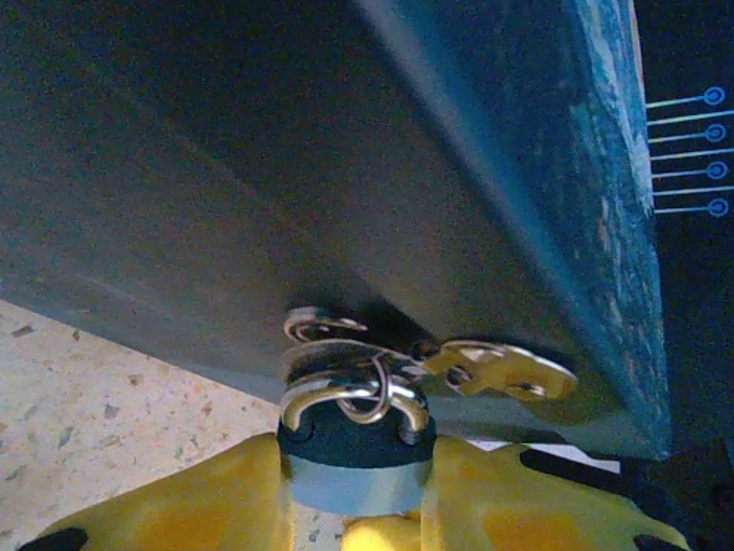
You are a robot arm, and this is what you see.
From the spot at pixel (711,488), how far is the spot at pixel (183,313)? Taking depth into account, the spot at pixel (711,488) and the spot at pixel (183,313) are 14.1 cm apart.
Which is further off, the spot at pixel (241,343) or the spot at pixel (377,257)? Between the spot at pixel (377,257) and the spot at pixel (241,343), the one that lies farther from the camera is the spot at pixel (241,343).
closest to cam between the spot at pixel (183,313) and the spot at pixel (711,488)? Of the spot at pixel (183,313) and the spot at pixel (711,488), the shallower in depth is the spot at pixel (183,313).
What is the direct line distance between the spot at pixel (15,349) and the spot at pixel (241,343)? The distance of the spot at pixel (15,349) from the spot at pixel (241,343) is about 3.6 cm.
Tell me if the spot at pixel (343,467) is nearer to the camera than 20 cm. Yes
How far back from the lens is the spot at pixel (15,349)? From the viewpoint of this photo, the spot at pixel (15,349) is 9.0 cm away.
Give me the range from the camera to the spot at pixel (64,505). In this image, the depth of the spot at pixel (64,505) is roughly 9.7 cm.
